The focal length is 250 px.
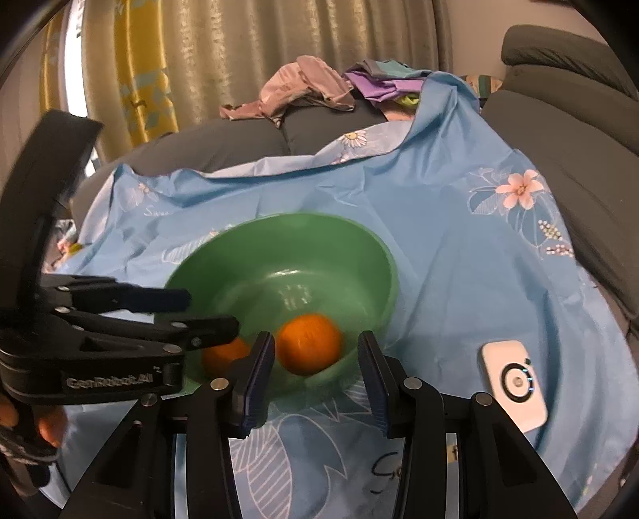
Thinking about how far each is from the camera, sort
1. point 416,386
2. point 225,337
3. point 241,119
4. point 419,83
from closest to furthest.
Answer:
point 416,386, point 225,337, point 419,83, point 241,119

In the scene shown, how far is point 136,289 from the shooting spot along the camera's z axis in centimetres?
13.6

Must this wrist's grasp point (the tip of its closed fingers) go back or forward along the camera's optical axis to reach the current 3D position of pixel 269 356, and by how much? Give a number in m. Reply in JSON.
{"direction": "back", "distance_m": 0.028}

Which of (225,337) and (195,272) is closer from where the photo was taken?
(225,337)

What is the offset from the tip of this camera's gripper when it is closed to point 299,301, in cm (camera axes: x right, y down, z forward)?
(-2.2, -0.7, 13.6)

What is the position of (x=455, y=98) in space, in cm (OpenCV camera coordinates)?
(34.6, -44.4, 43.2)

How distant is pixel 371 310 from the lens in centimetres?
23.0

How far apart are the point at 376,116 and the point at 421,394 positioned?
2.220 ft

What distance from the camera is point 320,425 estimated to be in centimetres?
16.5

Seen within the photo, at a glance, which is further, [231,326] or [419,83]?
[419,83]

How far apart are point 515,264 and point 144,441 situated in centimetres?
41.8

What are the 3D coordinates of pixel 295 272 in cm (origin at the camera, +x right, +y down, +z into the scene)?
(-2.7, -0.2, 28.8)

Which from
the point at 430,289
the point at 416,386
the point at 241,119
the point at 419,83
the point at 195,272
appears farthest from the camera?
the point at 241,119

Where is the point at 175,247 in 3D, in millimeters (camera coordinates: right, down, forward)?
(-227, -42, 343)

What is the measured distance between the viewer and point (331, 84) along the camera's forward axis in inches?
18.39

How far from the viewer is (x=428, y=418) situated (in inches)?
2.28

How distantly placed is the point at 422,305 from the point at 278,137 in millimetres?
540

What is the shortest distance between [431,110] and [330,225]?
0.448m

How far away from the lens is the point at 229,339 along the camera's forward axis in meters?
0.139

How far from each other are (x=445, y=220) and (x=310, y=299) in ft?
0.933

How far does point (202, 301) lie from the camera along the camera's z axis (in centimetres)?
24.3

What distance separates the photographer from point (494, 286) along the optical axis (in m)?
0.261

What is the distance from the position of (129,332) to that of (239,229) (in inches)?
7.83

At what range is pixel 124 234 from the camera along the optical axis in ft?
1.487

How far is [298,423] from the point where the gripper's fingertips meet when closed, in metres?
0.091

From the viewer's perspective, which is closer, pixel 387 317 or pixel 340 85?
pixel 387 317

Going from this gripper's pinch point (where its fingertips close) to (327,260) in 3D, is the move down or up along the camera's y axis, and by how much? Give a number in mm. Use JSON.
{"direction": "up", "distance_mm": 52}
